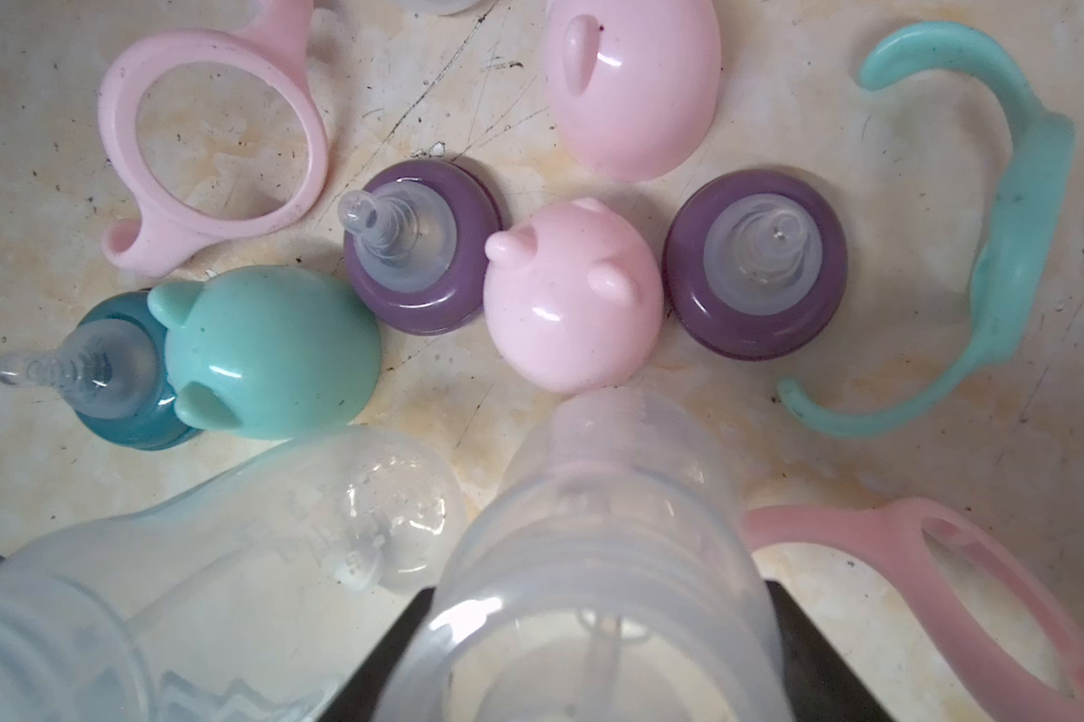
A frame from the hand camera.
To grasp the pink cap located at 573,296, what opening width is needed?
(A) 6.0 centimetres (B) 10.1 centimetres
(A) 6.0 centimetres
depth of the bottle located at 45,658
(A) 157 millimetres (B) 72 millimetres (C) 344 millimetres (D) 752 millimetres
(B) 72 millimetres
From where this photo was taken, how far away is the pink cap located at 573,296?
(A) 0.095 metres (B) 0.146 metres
(B) 0.146 metres
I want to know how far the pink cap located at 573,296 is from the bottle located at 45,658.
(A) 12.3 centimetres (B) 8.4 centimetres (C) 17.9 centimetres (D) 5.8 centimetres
(A) 12.3 centimetres
